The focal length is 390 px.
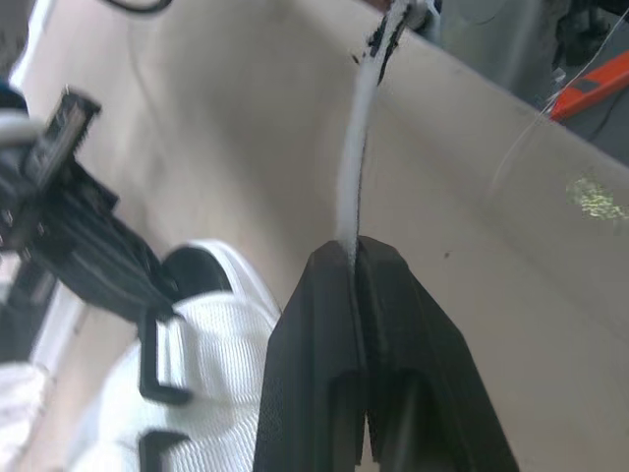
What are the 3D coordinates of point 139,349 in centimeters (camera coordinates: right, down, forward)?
(-5.6, 3.6, 12.2)

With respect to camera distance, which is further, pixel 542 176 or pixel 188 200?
pixel 188 200

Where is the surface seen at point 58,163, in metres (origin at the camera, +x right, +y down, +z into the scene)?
(-0.106, -0.029, 0.156)

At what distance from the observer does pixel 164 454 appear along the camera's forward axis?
9.4cm

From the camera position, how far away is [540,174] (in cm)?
11.1

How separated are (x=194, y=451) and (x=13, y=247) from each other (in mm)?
118

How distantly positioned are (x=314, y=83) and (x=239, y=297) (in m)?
0.105

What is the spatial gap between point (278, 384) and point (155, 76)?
299 mm

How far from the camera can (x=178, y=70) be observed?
273mm

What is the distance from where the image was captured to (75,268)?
155 millimetres

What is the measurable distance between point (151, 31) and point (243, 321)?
0.950 ft

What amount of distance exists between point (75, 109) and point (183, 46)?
0.150m

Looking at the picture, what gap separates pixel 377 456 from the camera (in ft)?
0.215

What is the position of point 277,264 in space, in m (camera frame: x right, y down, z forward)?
(-0.018, 0.013, 0.174)

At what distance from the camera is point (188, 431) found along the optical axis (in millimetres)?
105

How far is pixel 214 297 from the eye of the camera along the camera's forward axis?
13.7 cm

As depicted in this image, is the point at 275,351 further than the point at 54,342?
No

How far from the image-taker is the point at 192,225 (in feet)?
0.740

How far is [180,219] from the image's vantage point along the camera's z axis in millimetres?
235

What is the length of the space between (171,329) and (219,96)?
0.516 ft

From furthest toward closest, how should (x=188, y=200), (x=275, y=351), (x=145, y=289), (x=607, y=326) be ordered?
(x=188, y=200)
(x=145, y=289)
(x=607, y=326)
(x=275, y=351)

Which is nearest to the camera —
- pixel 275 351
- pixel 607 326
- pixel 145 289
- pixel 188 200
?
pixel 275 351

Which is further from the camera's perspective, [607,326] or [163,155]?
[163,155]
